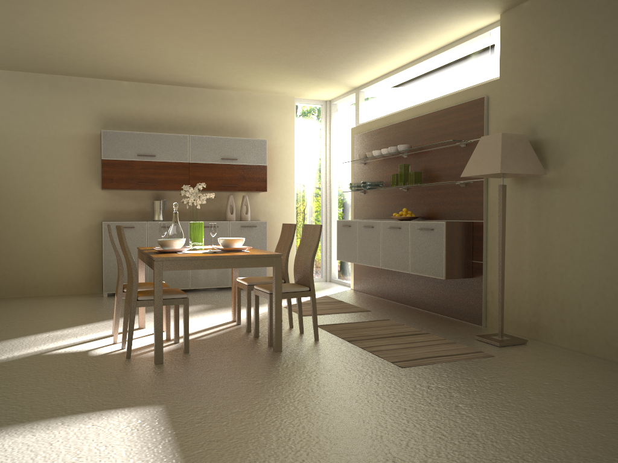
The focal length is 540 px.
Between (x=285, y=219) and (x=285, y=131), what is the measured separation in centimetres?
140

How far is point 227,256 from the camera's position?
4.11 metres

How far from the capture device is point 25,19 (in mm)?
5181

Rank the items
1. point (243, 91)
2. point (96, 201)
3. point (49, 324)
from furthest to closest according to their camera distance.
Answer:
point (243, 91)
point (96, 201)
point (49, 324)

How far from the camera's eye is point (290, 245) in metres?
5.19

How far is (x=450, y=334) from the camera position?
16.2 feet

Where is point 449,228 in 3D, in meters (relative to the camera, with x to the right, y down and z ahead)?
(1.38, -0.03, 5.26)

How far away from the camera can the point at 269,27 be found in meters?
5.40

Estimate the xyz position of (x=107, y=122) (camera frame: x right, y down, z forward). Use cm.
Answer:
(-281, -152, 748)

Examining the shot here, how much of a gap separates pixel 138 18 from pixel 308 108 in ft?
13.0

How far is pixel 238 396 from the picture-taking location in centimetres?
324

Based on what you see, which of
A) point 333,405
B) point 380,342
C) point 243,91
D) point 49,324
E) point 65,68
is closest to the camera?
point 333,405

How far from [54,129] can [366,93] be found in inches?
171

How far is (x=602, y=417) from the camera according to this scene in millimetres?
2900

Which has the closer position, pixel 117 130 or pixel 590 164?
pixel 590 164

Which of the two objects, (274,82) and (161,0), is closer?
(161,0)

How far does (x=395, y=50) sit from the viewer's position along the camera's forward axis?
6140 millimetres

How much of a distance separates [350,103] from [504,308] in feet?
14.2

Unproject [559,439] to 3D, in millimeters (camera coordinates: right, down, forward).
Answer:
(1221, 1017, 2612)

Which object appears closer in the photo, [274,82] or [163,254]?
[163,254]

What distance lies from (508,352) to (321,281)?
482 cm

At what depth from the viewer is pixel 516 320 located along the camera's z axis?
193 inches

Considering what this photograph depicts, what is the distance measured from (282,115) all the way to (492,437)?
6619mm
